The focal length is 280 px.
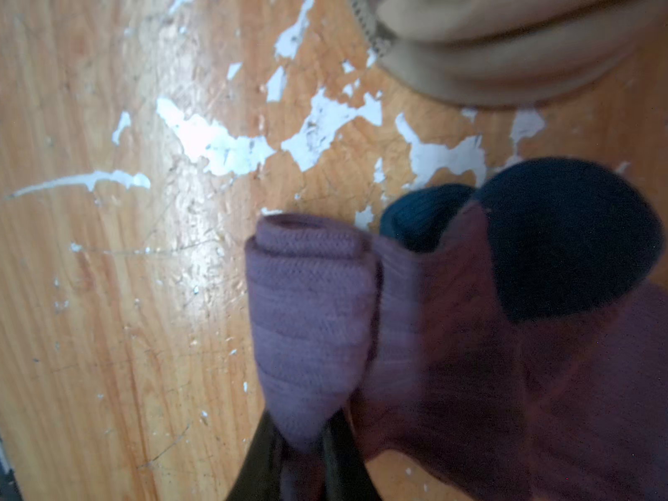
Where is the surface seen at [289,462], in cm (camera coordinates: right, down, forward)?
(-1.2, 5.3, 7.5)

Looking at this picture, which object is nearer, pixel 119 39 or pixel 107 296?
pixel 119 39

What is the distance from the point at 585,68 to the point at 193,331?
139 mm

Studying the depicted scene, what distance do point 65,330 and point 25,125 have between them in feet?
0.234

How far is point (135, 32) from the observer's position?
3.01 inches

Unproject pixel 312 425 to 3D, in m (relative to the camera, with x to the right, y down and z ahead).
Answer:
(-0.006, 0.042, 0.073)

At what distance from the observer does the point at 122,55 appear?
0.078 metres

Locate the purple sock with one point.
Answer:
(474, 347)

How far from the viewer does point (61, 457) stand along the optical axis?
0.116 meters

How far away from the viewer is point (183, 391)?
4.33 inches

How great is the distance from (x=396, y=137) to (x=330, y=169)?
23 millimetres

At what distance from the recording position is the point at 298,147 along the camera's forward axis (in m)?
0.089

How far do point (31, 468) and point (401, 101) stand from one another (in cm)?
21.3

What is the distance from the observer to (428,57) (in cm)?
7.5

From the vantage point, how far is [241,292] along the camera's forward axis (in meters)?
0.100

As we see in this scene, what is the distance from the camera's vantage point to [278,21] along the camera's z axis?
0.259 feet

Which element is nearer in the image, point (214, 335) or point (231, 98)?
point (231, 98)
